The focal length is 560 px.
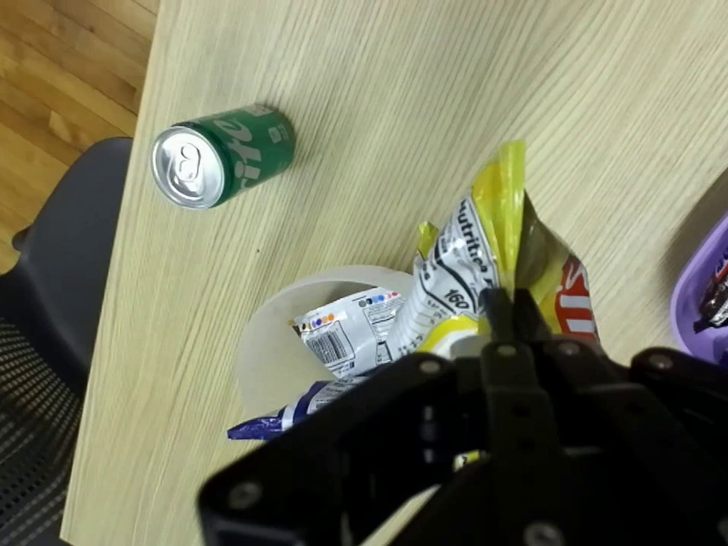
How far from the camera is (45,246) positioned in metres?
0.931

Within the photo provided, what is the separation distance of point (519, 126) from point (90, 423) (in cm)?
57.5

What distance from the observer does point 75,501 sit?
0.740 metres

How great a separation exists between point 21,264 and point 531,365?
103.3cm

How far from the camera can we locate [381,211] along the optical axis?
0.444m

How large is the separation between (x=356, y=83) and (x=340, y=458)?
35.9 cm

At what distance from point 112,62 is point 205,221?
0.959 meters

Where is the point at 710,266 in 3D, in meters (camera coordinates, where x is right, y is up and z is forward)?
(0.240, 0.004, 0.368)

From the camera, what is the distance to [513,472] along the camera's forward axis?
0.082m

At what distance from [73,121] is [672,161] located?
4.466 ft

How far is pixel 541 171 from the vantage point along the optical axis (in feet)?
1.276

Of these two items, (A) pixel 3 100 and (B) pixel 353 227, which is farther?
(A) pixel 3 100

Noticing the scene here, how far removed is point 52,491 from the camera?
867 mm

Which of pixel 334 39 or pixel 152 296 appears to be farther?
pixel 152 296

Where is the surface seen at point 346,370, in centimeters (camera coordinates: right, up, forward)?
(-1.4, -8.1, 46.3)

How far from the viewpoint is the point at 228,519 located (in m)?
0.083

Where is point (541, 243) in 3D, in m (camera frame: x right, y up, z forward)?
(0.056, 0.009, 0.170)

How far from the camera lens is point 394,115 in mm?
411

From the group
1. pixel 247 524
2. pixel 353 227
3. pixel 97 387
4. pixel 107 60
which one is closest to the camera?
pixel 247 524

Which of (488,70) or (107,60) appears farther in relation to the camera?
(107,60)

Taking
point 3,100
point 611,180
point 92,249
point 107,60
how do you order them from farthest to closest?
point 3,100
point 107,60
point 92,249
point 611,180

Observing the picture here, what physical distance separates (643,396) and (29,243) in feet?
3.393

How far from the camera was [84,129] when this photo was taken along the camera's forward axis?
1354 millimetres
